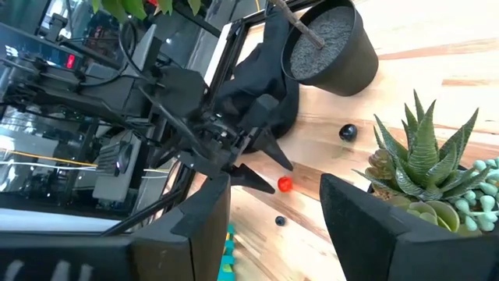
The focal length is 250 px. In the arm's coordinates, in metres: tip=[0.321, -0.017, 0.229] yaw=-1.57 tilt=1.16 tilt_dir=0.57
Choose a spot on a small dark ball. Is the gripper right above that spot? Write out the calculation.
Small dark ball: at (348, 129)
Spot straight below the gripper: (460, 238)
Gap right in the image ≈ -0.074 m
Gap up in the image ≈ 0.150 m
Image right, in the arm's axes = (cos(yaw), sin(yaw)) = (cos(-1.57), sin(-1.57)) = (0.001, -1.000)
Image up, in the arm's axes = (-sin(yaw), cos(yaw)) = (1.000, 0.001)
Move = gap right * image right + gap up * image up = -0.074 * (0.001, -1.000) + 0.150 * (1.000, 0.001) = (0.150, 0.074) m
New position = tip + move = (0.321, -0.017) + (0.150, 0.074) = (0.471, 0.057) m
Length of the move = sqrt(0.150^2 + 0.074^2) = 0.167 m
Lined up (within 0.02 m)? 0.167 >= 0.02, so no
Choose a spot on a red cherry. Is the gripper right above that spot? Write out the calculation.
Red cherry: at (284, 183)
Spot straight below the gripper: (460, 238)
Gap right in the image ≈ -0.199 m
Gap up in the image ≈ 0.107 m
Image right, in the arm's axes = (cos(yaw), sin(yaw)) = (cos(-1.57), sin(-1.57)) = (0.001, -1.000)
Image up, in the arm's axes = (-sin(yaw), cos(yaw)) = (1.000, 0.001)
Move = gap right * image right + gap up * image up = -0.199 * (0.001, -1.000) + 0.107 * (1.000, 0.001) = (0.107, 0.199) m
New position = tip + move = (0.321, -0.017) + (0.107, 0.199) = (0.428, 0.182) m
Length of the move = sqrt(0.107^2 + 0.199^2) = 0.226 m
Lined up (within 0.02 m)? 0.226 >= 0.02, so no
